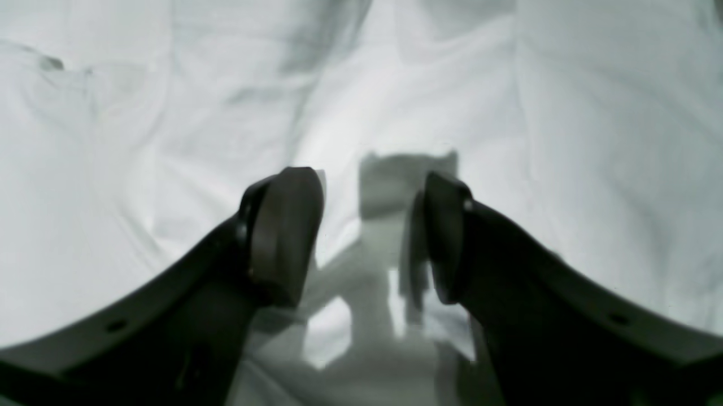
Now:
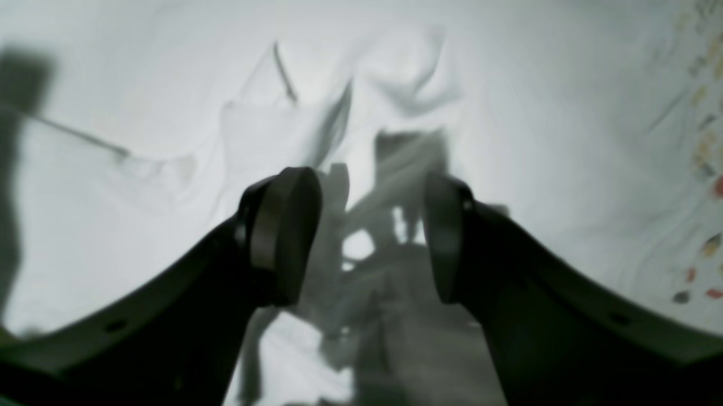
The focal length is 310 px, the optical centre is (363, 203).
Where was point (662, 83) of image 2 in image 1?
out of view
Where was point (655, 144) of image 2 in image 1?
out of view
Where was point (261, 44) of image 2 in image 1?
out of view
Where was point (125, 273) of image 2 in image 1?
out of view
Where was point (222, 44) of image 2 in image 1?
out of view
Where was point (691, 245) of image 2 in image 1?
out of view
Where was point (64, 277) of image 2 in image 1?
out of view
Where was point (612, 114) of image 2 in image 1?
out of view
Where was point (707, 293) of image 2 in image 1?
out of view
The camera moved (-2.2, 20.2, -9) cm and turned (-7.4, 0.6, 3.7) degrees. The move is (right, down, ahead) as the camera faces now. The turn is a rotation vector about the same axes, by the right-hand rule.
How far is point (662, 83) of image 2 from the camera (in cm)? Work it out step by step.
Same point in image 1: out of view, so can't triangulate
Depth ≈ 18.5 cm
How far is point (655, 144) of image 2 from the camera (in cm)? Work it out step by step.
Same point in image 1: out of view, so can't triangulate
Depth ≈ 18.3 cm
